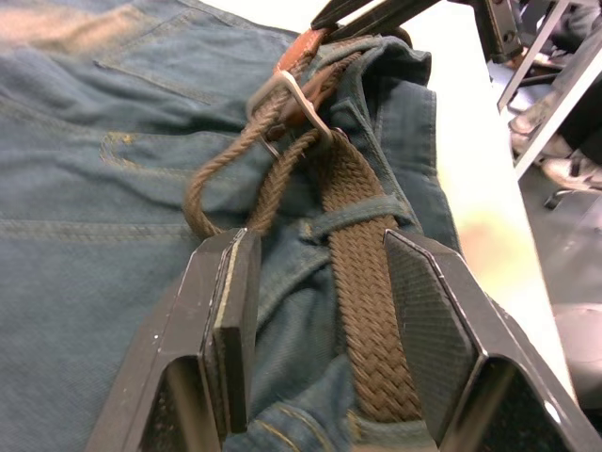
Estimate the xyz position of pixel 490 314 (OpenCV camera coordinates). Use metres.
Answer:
(0.033, 0.015, 0.063)

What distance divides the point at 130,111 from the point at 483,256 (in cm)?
24.9

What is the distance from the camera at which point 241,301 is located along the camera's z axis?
0.065 m

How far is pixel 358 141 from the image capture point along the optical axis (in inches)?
8.31

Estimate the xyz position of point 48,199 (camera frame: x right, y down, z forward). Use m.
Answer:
(-0.131, -0.015, 0.192)

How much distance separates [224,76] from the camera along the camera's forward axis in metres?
0.319

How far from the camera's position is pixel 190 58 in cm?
33.8

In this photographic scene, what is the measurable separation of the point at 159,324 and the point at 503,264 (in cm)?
20.2

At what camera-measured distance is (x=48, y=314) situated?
0.472 feet

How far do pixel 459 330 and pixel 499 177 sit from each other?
0.799 ft

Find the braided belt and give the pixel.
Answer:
(362, 234)

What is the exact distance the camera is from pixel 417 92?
0.823 ft

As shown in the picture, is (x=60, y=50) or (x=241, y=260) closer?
(x=241, y=260)

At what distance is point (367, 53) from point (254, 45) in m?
0.212

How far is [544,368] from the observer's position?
0.186 ft

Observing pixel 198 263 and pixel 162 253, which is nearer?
pixel 198 263

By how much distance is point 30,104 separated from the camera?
0.807 ft

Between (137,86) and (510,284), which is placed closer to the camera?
(510,284)
